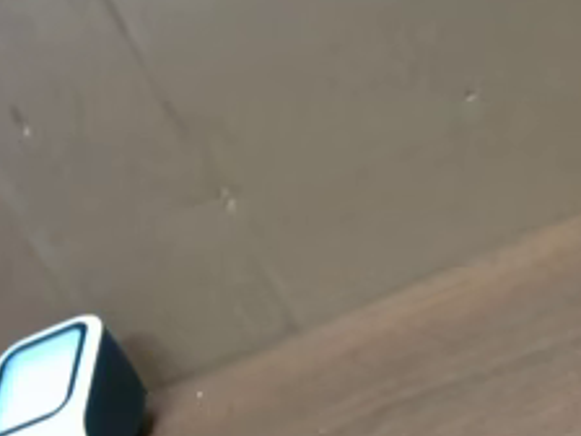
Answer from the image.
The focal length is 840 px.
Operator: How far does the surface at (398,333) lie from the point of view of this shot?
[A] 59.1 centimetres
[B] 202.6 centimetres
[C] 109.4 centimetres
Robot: A
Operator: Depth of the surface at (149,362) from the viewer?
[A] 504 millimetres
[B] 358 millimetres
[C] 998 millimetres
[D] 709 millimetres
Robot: D
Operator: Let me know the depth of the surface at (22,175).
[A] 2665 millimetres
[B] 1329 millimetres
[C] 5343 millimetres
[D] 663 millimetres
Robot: D
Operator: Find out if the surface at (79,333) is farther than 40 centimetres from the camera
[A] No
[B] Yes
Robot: B
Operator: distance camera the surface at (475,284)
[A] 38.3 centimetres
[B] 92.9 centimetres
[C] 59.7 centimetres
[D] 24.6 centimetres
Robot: C
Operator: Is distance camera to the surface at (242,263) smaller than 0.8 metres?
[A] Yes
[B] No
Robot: A
